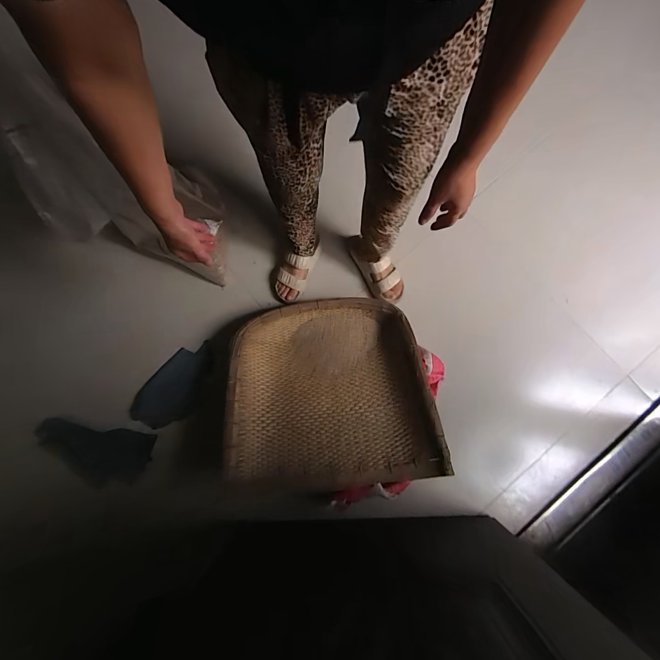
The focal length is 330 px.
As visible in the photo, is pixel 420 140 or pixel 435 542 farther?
pixel 435 542

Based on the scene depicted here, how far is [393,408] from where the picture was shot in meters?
1.005

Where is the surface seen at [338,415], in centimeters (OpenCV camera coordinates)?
(2.6, 26.2, 102.2)

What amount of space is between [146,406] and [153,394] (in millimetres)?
41

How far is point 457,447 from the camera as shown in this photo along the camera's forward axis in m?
1.226

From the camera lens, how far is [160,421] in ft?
3.662

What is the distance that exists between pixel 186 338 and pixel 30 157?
63.5 centimetres

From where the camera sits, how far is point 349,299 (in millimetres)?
1095

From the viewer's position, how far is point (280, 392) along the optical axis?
1.071 meters

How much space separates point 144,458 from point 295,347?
2.541ft

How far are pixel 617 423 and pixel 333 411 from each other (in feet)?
3.118

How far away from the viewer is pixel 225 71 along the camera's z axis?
530 millimetres

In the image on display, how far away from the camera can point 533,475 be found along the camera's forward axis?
1094mm

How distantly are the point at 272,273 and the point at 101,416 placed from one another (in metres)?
0.750

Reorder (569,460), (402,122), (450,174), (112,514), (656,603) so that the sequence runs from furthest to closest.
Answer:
(112,514) → (569,460) → (656,603) → (402,122) → (450,174)

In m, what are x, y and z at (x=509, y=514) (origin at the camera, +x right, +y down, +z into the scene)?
(0.576, 0.593, 1.074)

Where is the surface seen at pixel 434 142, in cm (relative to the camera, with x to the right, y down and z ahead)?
(19.0, -34.2, 60.8)

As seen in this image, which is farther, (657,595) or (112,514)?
(112,514)

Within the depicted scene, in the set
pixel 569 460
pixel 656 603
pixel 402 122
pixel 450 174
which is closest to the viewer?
pixel 450 174

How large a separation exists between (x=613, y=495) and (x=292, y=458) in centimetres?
103.5

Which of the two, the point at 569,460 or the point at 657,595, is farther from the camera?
the point at 569,460

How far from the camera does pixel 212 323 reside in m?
1.198

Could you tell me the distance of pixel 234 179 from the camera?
1211 mm
